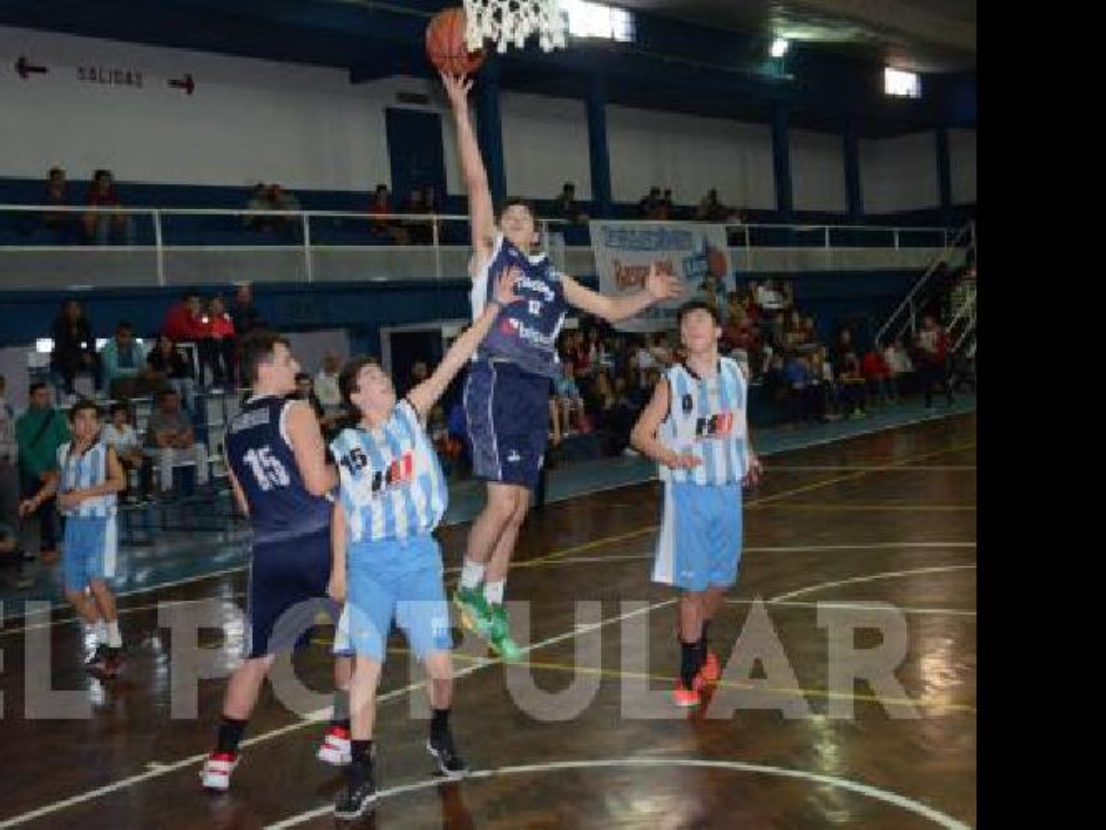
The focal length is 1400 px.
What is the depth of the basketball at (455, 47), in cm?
649.6
